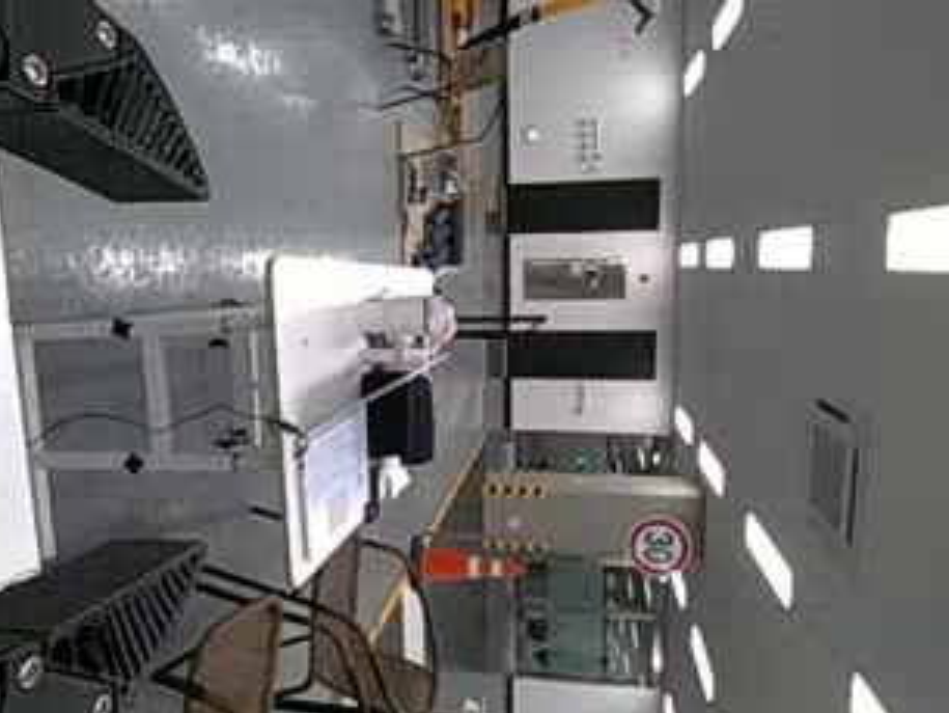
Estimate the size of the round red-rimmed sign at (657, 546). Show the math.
Actual size ≈ 48.3 cm
Edge pixels: (626, 546), (692, 546)
Size in the image = 692 − 626 = 66 px
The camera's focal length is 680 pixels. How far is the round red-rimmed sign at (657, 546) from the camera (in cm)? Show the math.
Distance from the camera = focal length × actual size ÷ size in the image = 680 × 48.3 ÷ 66 = 497.6 cm
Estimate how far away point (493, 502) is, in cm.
787.0
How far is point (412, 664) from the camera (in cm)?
230.8
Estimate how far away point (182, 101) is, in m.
2.15
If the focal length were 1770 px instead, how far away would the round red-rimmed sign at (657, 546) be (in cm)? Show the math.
Distance from the camera = focal length × actual size ÷ size in the image = 1770 × 48.3 ÷ 66 = 1295.3 cm
